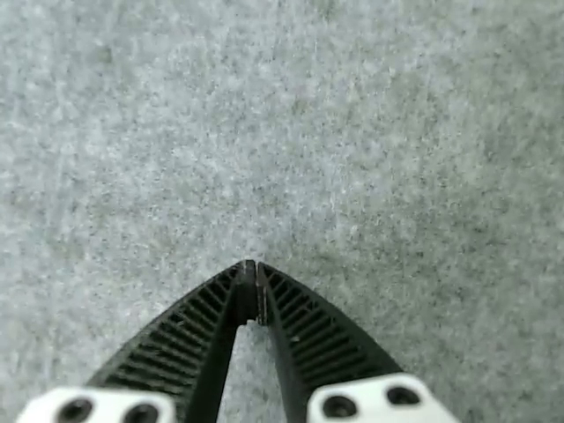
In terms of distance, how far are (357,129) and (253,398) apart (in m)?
0.092

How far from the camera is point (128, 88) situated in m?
0.141

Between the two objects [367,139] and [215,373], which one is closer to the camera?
[215,373]

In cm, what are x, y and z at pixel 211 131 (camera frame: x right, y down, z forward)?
(-2.0, -2.6, 13.6)

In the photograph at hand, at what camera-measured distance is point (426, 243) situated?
124 millimetres

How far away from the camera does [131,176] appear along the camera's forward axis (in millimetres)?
139

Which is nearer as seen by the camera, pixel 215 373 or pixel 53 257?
pixel 215 373

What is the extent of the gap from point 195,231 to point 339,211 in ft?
0.158

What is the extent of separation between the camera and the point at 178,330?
0.310 feet

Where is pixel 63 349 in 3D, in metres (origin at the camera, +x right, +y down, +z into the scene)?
(-0.071, 0.049, 0.138)

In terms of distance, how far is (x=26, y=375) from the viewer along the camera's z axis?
139mm

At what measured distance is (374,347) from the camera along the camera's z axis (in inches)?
3.46

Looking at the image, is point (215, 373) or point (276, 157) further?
point (276, 157)

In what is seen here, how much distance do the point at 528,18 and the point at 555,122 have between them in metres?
0.034

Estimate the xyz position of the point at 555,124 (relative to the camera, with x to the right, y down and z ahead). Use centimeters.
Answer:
(8.6, -2.5, 12.1)

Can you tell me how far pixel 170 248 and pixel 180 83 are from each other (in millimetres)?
57

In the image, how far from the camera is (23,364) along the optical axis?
0.459 ft

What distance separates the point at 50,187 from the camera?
14.3cm

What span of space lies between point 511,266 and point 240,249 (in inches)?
3.26

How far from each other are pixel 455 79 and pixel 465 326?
7.6 centimetres

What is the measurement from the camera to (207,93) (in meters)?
0.137
